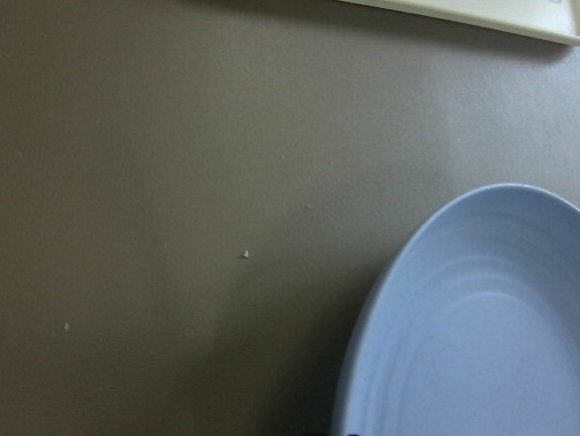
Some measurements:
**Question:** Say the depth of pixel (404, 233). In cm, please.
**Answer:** 21.8cm

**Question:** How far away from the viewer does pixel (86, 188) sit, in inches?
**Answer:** 6.5in

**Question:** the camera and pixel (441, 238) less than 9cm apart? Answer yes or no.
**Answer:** no

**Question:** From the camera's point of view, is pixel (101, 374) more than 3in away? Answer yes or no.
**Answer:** yes

